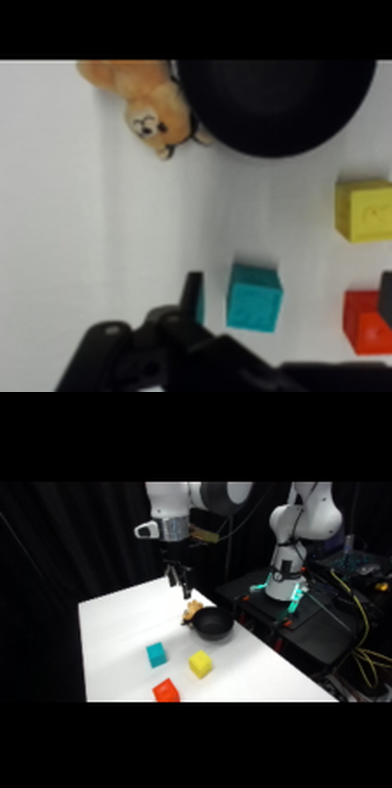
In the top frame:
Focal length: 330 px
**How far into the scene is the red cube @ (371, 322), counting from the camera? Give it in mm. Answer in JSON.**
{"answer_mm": 337}

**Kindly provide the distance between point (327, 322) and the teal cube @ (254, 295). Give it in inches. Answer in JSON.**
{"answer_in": 5.1}

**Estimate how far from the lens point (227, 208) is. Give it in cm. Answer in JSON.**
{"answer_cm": 38.9}

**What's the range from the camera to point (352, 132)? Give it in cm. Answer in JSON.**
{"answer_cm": 35.7}

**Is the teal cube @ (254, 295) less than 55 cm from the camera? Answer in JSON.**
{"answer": true}

